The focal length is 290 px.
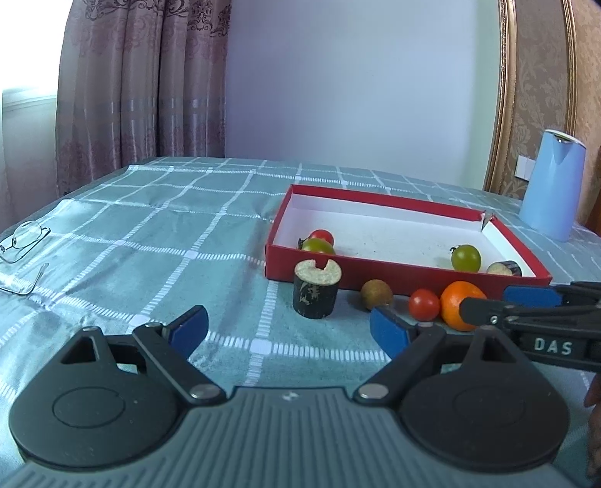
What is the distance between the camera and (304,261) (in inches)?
8.77

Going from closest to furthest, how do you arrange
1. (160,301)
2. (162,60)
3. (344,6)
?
(160,301) < (162,60) < (344,6)

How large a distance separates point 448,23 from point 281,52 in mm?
756

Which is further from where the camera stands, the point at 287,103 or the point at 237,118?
the point at 237,118

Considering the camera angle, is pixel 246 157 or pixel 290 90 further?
pixel 246 157

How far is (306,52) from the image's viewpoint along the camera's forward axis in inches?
41.09

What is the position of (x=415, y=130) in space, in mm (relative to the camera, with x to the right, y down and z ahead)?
(481, -468, 1059)

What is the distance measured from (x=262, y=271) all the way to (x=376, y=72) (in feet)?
3.62

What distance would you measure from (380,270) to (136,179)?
496mm

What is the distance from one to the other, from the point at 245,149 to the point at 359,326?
126.4cm

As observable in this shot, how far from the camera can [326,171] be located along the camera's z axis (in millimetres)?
643

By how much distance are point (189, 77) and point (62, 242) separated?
3.499ft

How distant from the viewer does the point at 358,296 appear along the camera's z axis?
9.46 inches

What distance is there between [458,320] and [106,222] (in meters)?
0.41

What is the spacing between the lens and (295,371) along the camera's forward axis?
162 millimetres

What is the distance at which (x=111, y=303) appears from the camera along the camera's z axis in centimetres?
18.7

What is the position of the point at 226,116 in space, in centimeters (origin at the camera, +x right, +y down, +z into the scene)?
(-36.1, -62.5, 127.3)

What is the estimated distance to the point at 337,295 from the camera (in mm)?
239

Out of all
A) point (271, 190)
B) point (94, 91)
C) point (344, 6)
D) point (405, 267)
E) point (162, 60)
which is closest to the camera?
point (405, 267)

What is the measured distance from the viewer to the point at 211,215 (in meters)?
0.36

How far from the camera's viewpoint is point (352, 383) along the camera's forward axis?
6.18 inches

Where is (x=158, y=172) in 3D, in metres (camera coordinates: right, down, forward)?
(-0.300, -0.152, 0.540)

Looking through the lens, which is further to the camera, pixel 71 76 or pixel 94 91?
pixel 94 91
